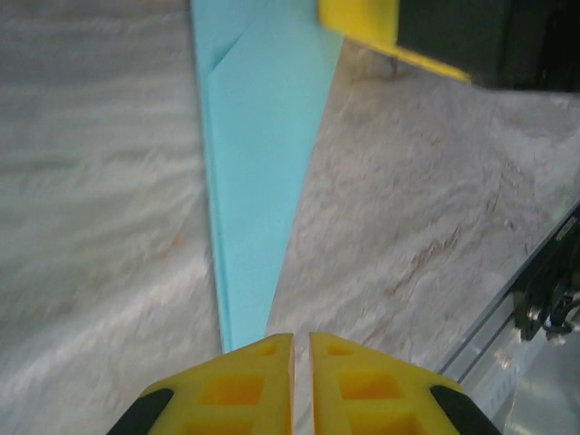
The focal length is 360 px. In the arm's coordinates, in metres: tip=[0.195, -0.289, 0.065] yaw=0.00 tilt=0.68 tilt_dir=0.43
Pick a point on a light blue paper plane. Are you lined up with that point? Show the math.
Light blue paper plane: pixel (266, 54)
Where the gripper would land if lowered vertically: (216, 289)
Gap right in the picture ~ 0.023 m
Gap up in the picture ~ 0.086 m
Picture right, in the arm's axes = (cos(yaw), sin(yaw)) = (cos(0.00), sin(0.00)) = (1.000, 0.000)
Picture up, in the arm's axes = (-sin(yaw), cos(yaw)) = (0.000, 1.000)
Move = gap right * picture right + gap up * picture up = 0.023 * (1.000, 0.000) + 0.086 * (0.000, 1.000) = (0.023, 0.086) m
Target = tip + move = (0.195, -0.289) + (0.023, 0.086) = (0.218, -0.203) m
Distance to move = sqrt(0.023**2 + 0.086**2) = 0.089 m
Lined up (within 0.02 m)? 0.089 >= 0.02, so no
